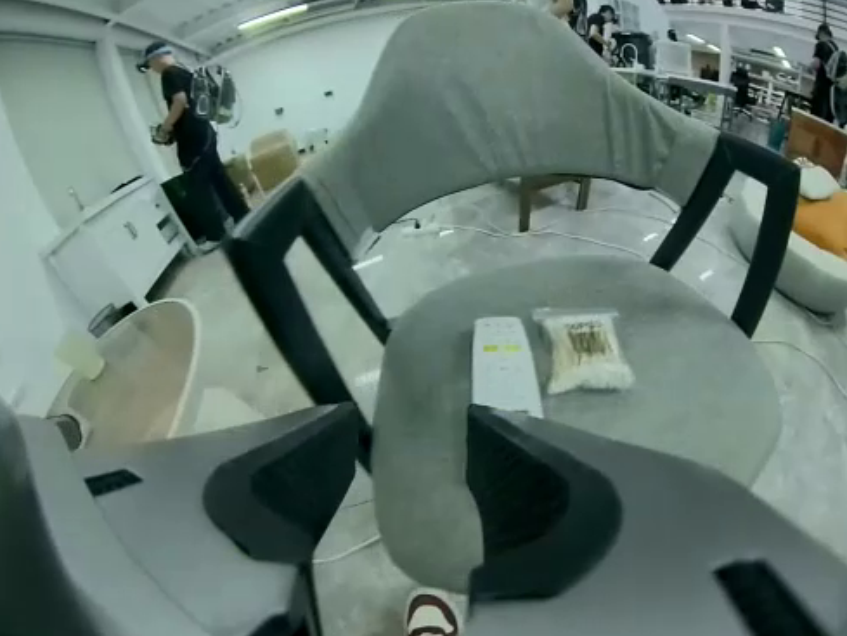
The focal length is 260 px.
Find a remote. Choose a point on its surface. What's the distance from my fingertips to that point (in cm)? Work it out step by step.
Where the fingertips would meet: pixel (396, 404), depth ≈ 10.7 cm
Remote: pixel (501, 364), depth ≈ 21.9 cm
Forward = object depth − fingertip depth = 21.9 − 10.7 = 11.2 cm
Right of the fingertips ≈ 8.5 cm
Down from the fingertips ≈ 2.0 cm
Total distance = √(forward² + right² + down²) = √(11.2² + 8.5² + 2.0²) = 14.2 cm
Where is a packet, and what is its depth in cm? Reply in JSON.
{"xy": [586, 350], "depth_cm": 22.0}
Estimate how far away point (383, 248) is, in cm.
132.1
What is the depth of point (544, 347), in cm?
24.1
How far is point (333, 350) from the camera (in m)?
0.88
